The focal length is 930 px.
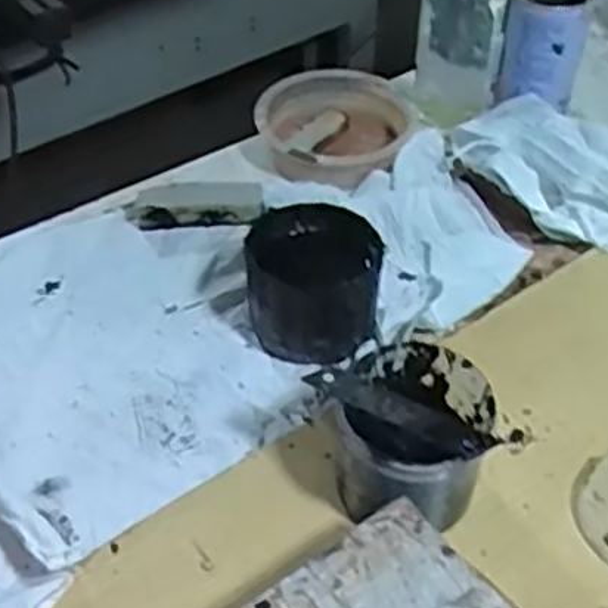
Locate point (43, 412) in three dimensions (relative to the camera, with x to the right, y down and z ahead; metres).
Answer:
(-0.160, 0.067, 0.575)

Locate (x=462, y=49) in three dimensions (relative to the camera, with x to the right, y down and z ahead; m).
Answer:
(0.132, -0.212, 0.771)

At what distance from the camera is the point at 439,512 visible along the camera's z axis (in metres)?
0.494

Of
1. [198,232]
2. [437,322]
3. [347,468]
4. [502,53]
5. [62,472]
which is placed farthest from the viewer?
[502,53]

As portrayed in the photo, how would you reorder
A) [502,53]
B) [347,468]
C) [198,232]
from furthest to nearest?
1. [502,53]
2. [198,232]
3. [347,468]

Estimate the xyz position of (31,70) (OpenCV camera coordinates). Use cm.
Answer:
(-42.9, -36.9, 146.8)

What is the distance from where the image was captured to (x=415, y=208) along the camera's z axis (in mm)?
692

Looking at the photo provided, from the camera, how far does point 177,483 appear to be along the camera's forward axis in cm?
54.5

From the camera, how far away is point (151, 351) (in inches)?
24.44

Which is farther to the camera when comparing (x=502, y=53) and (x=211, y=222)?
(x=502, y=53)

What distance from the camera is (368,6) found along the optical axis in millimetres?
1988

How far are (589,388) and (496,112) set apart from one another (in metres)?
0.272

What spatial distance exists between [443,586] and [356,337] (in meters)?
0.201

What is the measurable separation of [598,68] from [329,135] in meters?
0.322

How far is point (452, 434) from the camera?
466 mm

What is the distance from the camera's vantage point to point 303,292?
1.860 feet

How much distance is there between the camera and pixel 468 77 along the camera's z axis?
79.4 cm

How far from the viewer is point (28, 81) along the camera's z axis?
1.504m

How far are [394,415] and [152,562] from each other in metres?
0.152

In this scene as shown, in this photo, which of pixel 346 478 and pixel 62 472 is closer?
pixel 346 478

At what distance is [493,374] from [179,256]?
0.793ft

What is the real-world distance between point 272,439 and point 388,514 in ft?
0.443

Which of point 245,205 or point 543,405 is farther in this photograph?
point 245,205
